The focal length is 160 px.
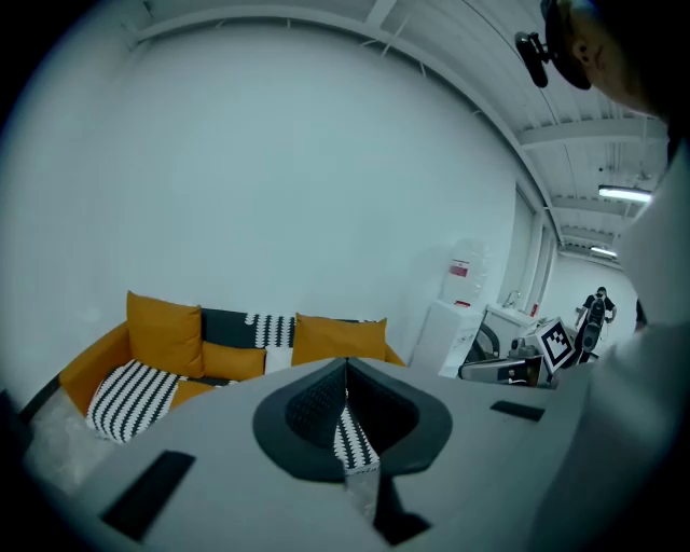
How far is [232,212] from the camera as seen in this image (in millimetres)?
693

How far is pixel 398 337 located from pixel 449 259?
720 mm

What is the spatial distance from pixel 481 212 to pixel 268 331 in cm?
189.3

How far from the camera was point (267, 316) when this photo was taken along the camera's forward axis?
848 mm

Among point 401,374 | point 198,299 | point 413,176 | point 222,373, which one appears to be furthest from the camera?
point 413,176

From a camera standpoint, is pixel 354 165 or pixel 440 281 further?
pixel 440 281

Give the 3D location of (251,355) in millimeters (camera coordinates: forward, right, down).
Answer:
(725, -472, 399)

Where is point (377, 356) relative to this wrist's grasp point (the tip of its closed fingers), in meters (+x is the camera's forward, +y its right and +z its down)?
(0.712, 0.176, 0.374)

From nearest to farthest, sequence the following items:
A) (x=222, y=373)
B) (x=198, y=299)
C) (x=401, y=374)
(x=401, y=374), (x=222, y=373), (x=198, y=299)

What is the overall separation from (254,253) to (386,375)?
2.836ft

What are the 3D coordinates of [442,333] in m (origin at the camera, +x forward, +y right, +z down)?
(1.004, 0.688, 0.393)

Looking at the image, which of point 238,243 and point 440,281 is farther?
point 440,281

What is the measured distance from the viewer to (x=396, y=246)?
986 millimetres

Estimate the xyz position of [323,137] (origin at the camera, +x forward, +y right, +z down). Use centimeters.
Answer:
(72.1, -10.8, -76.2)

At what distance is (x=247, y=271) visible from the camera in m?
0.782

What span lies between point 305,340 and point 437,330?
913 mm

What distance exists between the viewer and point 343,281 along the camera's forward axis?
3.100ft

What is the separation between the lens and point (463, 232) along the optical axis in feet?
3.697

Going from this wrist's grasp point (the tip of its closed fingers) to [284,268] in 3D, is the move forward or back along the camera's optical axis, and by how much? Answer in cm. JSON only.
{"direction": "forward", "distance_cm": 72.5}

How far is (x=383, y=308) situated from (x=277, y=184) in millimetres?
968

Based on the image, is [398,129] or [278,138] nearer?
[278,138]

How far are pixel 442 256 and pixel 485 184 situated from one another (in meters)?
0.919

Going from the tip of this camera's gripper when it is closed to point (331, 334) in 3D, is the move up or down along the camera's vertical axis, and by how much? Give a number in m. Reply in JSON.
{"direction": "down", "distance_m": 0.230}

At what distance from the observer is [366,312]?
1.036 metres

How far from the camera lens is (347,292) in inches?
38.13

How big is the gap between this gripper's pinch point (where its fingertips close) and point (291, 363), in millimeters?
802

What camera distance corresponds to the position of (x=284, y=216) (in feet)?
2.539
